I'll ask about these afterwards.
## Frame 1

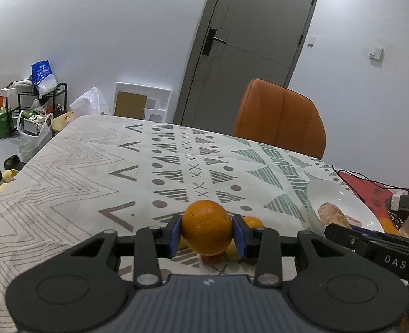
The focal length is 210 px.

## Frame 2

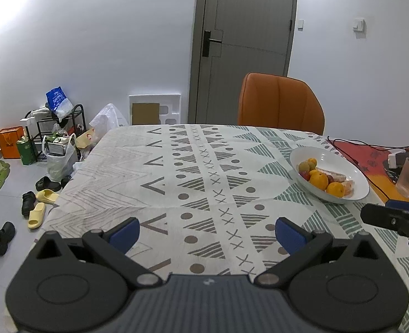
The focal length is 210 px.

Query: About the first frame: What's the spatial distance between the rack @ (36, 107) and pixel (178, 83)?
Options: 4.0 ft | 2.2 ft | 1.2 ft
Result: 4.0 ft
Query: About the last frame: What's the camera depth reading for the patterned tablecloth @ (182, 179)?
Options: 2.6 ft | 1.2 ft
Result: 1.2 ft
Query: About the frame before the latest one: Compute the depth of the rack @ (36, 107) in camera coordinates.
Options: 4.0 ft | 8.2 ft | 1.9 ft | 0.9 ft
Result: 4.0 ft
